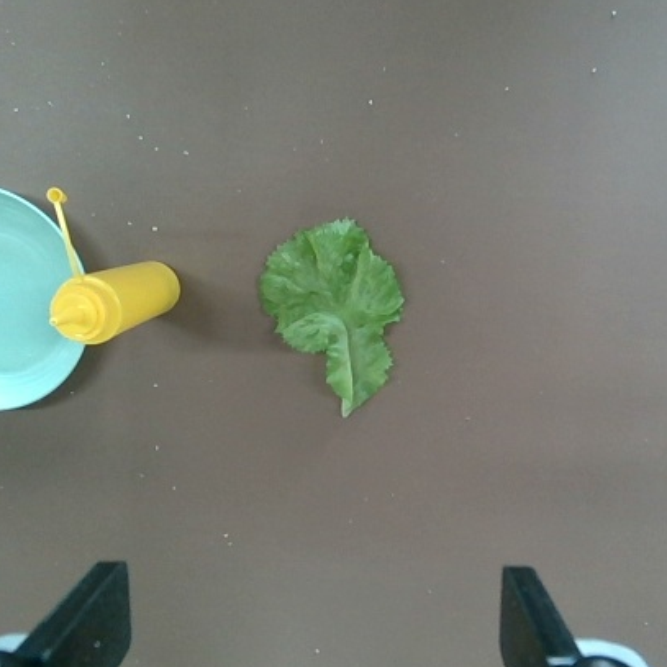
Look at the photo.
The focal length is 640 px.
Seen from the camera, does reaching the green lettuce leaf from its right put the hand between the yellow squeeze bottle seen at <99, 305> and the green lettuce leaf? No.
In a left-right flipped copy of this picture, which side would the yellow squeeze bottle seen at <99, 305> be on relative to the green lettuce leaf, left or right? Right.
